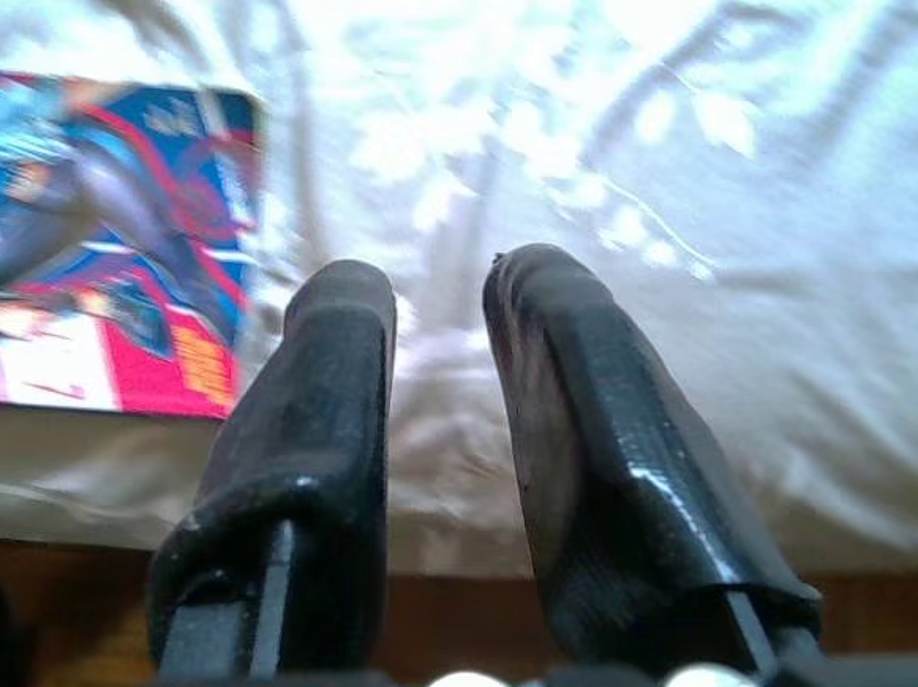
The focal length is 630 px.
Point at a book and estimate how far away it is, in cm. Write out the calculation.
Pixel: (89, 253)
Endpoints: (76, 409), (99, 81)
Size in pixels = √((99 − 76)² + (409 − 81)²) = 329 px
Real size ≈ 15.8 cm
Depth = focal length × real size / size in pixels = 630 × 15.8 / 329 = 30.3 cm
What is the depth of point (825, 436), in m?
0.322
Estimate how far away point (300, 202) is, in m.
0.308
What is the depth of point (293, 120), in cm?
31.2
